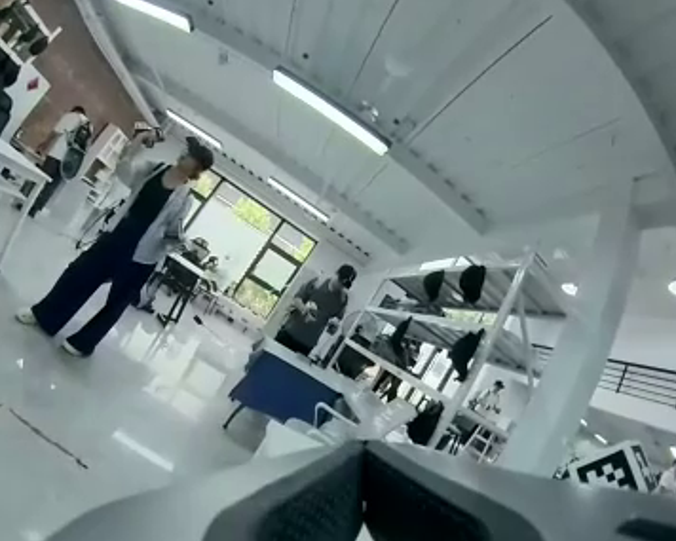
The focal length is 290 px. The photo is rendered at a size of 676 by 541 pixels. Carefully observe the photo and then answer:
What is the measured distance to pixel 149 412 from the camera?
4.672ft

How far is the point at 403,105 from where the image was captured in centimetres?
225.6

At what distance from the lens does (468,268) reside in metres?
1.613

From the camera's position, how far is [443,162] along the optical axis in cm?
257.5

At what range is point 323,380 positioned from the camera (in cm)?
204.5

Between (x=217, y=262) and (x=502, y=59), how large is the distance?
14.158 feet

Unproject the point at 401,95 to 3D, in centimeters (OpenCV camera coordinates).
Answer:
(50.7, -146.4, 217.5)

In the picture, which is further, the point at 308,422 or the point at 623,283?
the point at 308,422

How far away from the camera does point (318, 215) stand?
15.138 ft

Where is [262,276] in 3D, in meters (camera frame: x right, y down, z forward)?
(-1.191, 0.082, 4.489)

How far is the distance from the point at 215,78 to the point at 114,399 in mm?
3878

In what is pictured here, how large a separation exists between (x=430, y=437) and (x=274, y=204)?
4.204m

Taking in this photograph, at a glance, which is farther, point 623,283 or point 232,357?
point 232,357

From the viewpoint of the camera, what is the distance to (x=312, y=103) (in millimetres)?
2305

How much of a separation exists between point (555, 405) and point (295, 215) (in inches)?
167.47

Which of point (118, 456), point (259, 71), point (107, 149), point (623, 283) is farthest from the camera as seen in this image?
point (107, 149)

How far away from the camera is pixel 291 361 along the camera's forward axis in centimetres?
199.9

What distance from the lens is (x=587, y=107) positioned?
1.265 meters

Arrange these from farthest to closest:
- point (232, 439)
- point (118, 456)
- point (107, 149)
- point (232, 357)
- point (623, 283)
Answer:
point (107, 149), point (232, 357), point (232, 439), point (623, 283), point (118, 456)

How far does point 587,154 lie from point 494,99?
2.460 feet

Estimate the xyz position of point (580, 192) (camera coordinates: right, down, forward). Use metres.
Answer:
(1.875, -0.657, 1.793)

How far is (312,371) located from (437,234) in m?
2.642

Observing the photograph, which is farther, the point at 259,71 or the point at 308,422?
the point at 259,71
